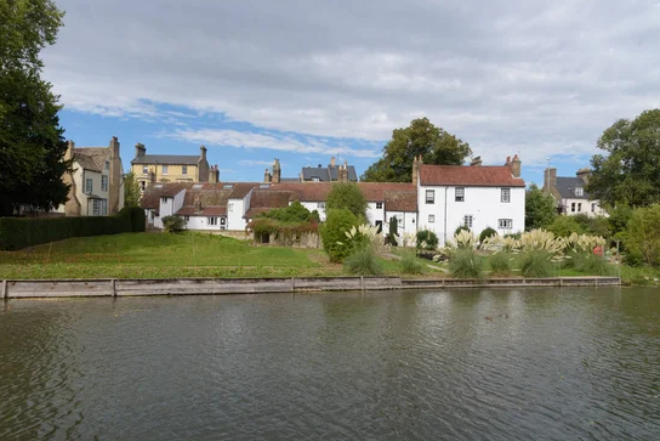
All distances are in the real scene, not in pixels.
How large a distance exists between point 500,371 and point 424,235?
101 feet

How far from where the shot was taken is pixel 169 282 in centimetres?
2111

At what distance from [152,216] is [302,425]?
5314cm

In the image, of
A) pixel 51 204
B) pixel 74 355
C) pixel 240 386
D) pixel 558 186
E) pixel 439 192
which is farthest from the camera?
pixel 558 186

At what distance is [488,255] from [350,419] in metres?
22.7

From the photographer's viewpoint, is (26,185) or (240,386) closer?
(240,386)

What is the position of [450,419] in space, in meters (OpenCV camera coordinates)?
(2.22, 3.67, 8.44)

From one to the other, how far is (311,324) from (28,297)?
12.8 m

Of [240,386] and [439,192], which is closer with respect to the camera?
[240,386]

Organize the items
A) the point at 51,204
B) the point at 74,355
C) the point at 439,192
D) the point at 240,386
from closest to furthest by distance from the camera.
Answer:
the point at 240,386
the point at 74,355
the point at 51,204
the point at 439,192

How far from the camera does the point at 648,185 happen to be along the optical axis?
49.0 metres

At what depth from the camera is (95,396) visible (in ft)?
29.9

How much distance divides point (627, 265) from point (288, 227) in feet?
87.2

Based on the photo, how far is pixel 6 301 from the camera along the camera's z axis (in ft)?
61.0

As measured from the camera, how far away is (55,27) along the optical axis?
94.2 ft

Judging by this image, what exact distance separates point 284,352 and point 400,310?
25.3 ft

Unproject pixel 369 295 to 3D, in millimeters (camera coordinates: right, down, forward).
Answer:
(1935, 3706, 22576)

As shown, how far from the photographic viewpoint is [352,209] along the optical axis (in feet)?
153

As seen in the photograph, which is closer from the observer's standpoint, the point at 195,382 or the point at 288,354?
the point at 195,382

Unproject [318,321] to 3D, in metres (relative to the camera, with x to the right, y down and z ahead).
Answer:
(-0.41, 3.58, 16.24)

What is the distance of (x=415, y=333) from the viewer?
14776 millimetres

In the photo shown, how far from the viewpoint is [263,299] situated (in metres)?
20.7

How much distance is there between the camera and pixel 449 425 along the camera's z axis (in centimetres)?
821
